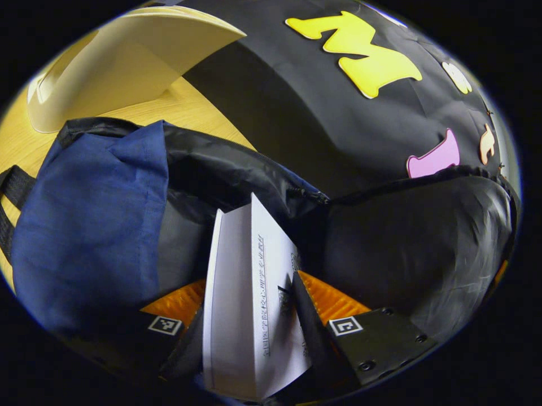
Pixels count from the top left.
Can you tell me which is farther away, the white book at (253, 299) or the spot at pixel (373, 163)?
The spot at pixel (373, 163).
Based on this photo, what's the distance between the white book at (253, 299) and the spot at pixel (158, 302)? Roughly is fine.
Around 2 inches.
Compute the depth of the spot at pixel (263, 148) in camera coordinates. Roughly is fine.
Around 18 inches.
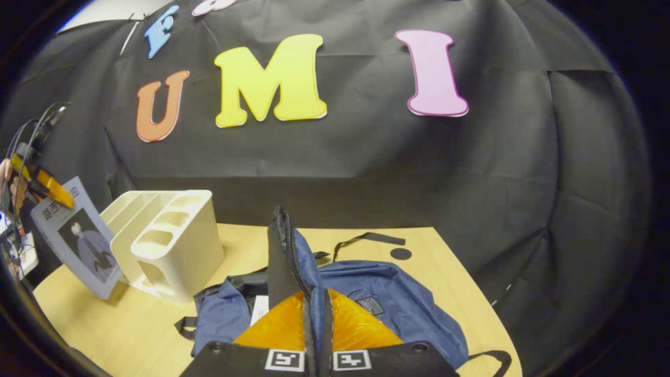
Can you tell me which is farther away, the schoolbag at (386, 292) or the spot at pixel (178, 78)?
The spot at pixel (178, 78).
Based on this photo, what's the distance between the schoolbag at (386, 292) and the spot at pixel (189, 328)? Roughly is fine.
Around 14 inches.
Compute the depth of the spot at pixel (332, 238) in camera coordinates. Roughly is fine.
Around 24 inches.
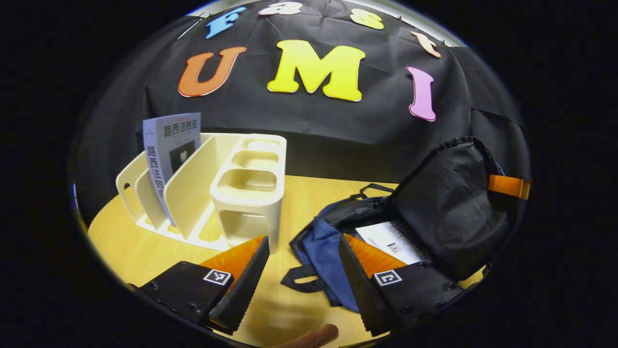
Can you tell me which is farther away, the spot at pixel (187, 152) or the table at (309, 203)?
The table at (309, 203).
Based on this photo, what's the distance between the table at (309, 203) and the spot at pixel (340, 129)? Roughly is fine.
Around 12 inches.
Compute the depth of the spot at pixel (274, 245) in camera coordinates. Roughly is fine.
Around 9 inches.
